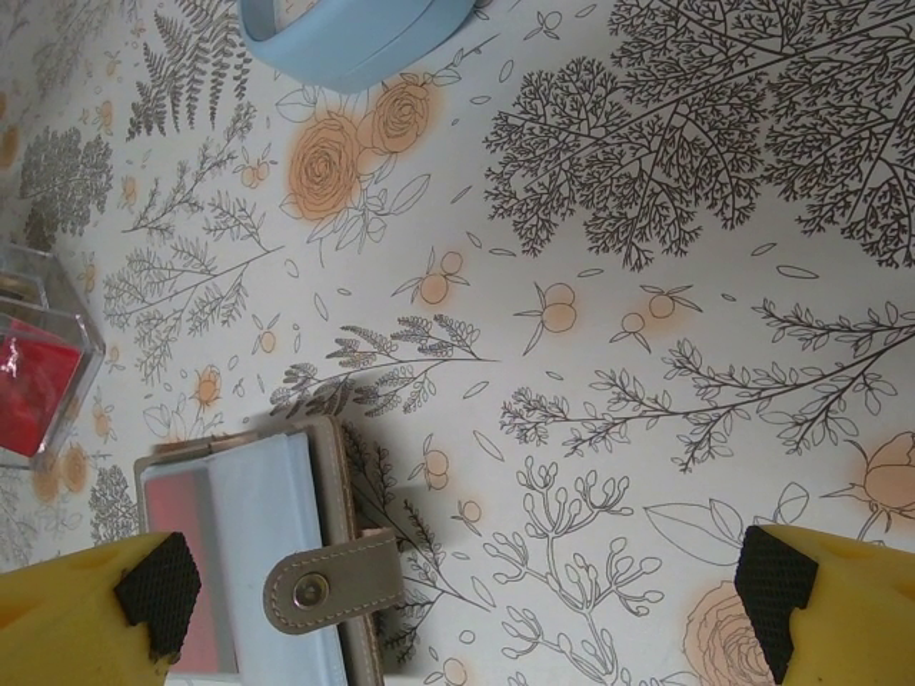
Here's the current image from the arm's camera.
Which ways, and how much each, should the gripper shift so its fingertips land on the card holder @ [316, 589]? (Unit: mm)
left: 43 mm; down: 60 mm; forward: 46 mm
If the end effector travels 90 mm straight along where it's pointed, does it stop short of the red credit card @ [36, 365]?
yes
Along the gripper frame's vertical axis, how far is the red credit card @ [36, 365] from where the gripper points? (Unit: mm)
down: 70 mm
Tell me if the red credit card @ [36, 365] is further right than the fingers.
no
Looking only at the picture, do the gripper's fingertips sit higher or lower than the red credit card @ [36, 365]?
lower
